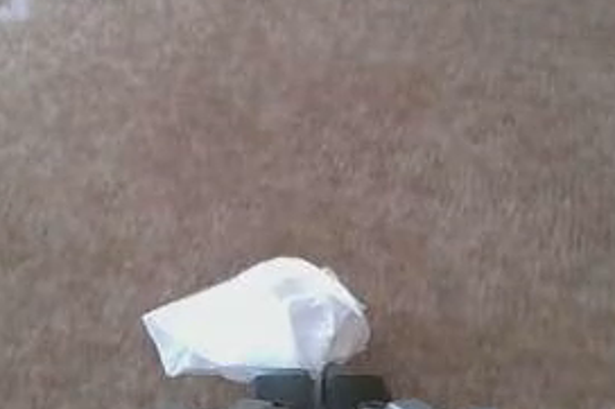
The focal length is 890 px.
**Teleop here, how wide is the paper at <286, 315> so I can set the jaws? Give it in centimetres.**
2.5

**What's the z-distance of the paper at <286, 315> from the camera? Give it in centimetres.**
20.8

